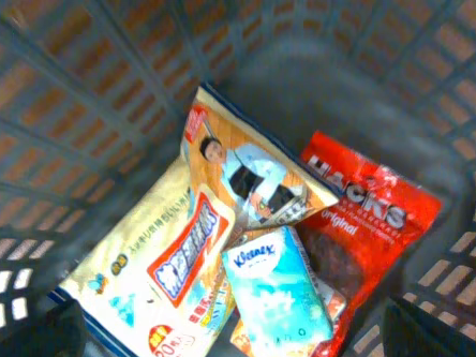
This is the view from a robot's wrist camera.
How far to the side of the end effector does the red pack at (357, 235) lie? About 9.2 cm right, I think.
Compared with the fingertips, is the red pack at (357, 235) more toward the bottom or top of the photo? The red pack at (357, 235) is nearer the top of the photo than the fingertips.
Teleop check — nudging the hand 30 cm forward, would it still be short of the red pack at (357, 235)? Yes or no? no
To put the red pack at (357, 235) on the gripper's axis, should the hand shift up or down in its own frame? Shift down.
